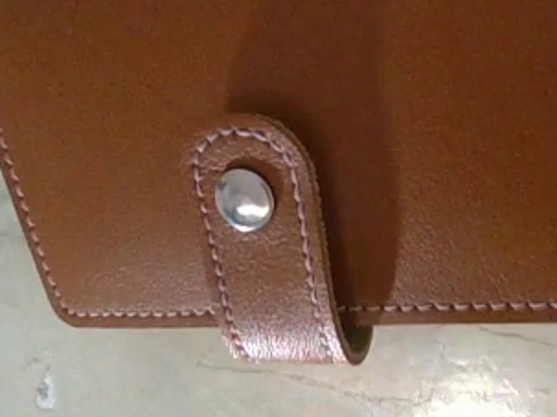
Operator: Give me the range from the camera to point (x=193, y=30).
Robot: It's 10.9 cm away.
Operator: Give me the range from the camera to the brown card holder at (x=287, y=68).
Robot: It's 10.4 cm away.
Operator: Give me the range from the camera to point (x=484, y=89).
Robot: It's 9.3 cm away.
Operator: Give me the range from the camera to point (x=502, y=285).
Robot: It's 10.2 cm away.
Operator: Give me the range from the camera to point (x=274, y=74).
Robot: It's 10.5 cm away.
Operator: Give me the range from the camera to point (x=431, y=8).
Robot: It's 9.3 cm away.
